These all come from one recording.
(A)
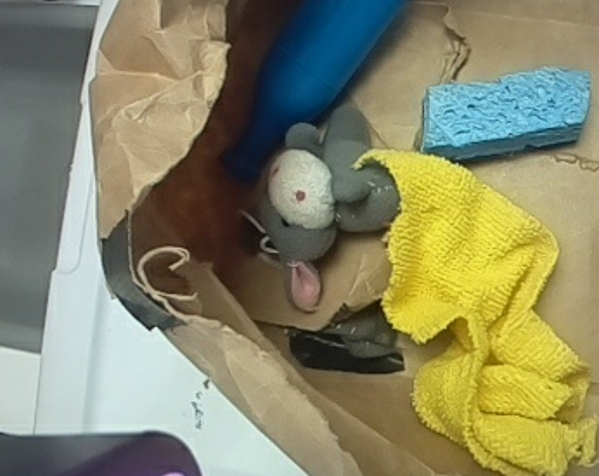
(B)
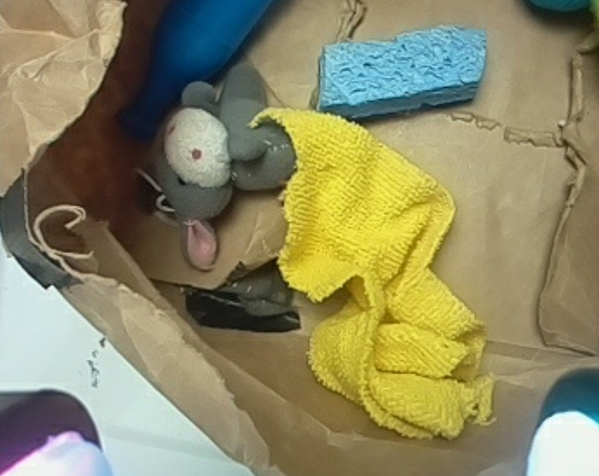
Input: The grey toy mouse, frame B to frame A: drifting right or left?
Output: Right.
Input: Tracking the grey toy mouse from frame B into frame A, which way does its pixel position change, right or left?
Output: Right.
